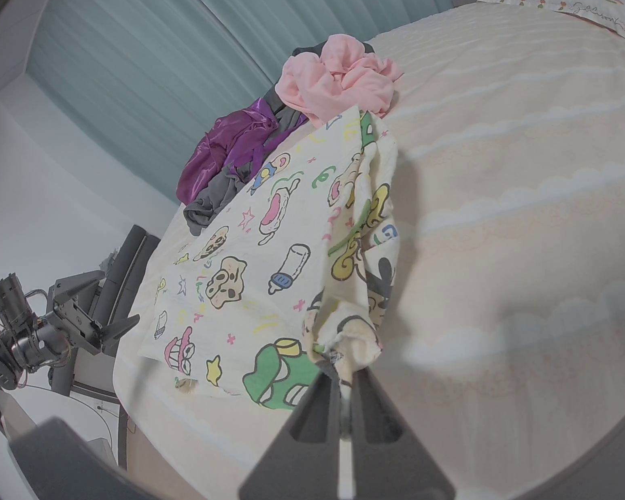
### What's the distance to the spot at (322, 103) from the camera position?
A) 0.05 m B) 0.13 m C) 0.08 m D) 0.22 m
D)

### From the camera, how far is the spot at (438, 211)?
A) 0.08 m B) 0.05 m C) 0.12 m
C)

### I'm trying to tell which is farther from the camera, the spot at (180, 351) or the spot at (459, 267).
A) the spot at (459, 267) B) the spot at (180, 351)
B)

### Give me the range from the camera to the spot at (205, 86).
A) 1.18 m B) 2.17 m
A)

### From the camera, how far is the spot at (440, 213)?
A) 0.12 m B) 0.07 m
A)

### What's the as-the-crow-flies distance from the spot at (205, 86) to the spot at (322, 103)?
A) 1.58 m B) 0.74 m C) 0.34 m
A)

### depth from camera for the spot at (507, 360)
A) 0.06 m B) 0.01 m C) 0.04 m D) 0.02 m
A)

